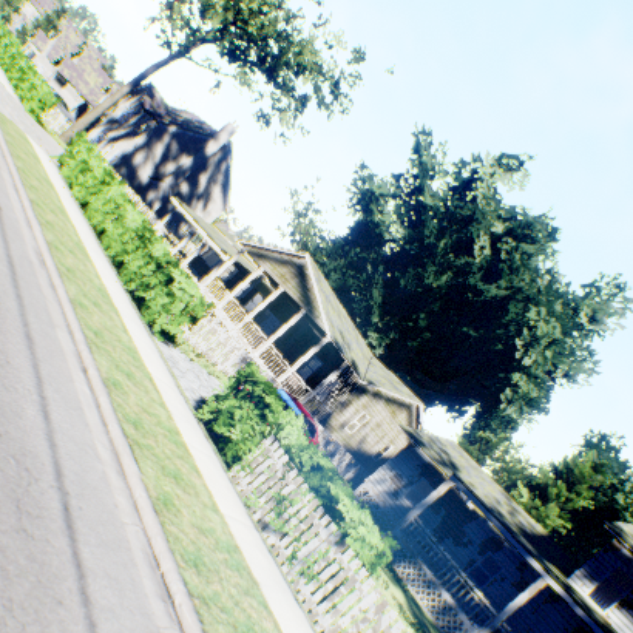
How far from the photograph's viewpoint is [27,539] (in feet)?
13.0

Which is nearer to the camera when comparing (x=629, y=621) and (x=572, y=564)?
(x=629, y=621)

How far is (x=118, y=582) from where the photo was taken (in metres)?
4.46

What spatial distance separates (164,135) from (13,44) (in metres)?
12.1

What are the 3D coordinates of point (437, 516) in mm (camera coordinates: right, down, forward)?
(6250, 10355, 24176)

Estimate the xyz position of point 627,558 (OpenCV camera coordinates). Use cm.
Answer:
(1343, 1044, 1991)

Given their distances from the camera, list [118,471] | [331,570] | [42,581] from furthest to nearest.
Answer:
1. [331,570]
2. [118,471]
3. [42,581]

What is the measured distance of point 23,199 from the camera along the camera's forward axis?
43.0 feet

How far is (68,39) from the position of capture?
263 ft

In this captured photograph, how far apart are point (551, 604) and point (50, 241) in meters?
23.3

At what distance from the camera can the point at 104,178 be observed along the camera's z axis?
19.9 m

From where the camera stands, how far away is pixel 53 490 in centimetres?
478

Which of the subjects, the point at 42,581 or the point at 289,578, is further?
the point at 289,578

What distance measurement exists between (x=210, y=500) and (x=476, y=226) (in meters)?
53.1

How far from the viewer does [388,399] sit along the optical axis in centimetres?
2989

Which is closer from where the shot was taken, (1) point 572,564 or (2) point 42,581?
(2) point 42,581

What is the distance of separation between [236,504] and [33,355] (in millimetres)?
4237

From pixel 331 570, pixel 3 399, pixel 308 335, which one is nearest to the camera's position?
pixel 3 399

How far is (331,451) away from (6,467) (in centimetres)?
2276

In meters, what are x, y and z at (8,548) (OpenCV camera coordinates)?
(-2.45, 1.85, 3.71)

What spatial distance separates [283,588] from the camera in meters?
7.42

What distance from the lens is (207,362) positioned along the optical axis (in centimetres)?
1826

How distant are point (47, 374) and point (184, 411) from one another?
408cm
